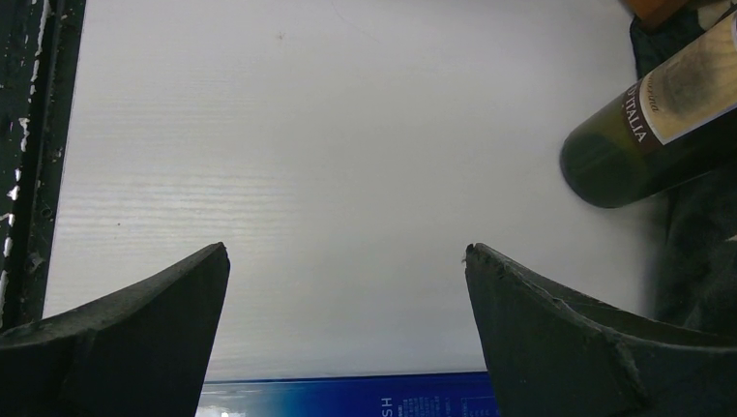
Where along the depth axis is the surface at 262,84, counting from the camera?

12.3 inches

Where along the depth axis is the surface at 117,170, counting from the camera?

10.5 inches

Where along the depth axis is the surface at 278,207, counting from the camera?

11.2 inches

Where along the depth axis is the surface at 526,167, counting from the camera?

13.4 inches

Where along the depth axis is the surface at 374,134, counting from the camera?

12.6 inches

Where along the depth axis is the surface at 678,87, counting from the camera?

9.8 inches

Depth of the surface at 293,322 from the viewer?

10.3 inches

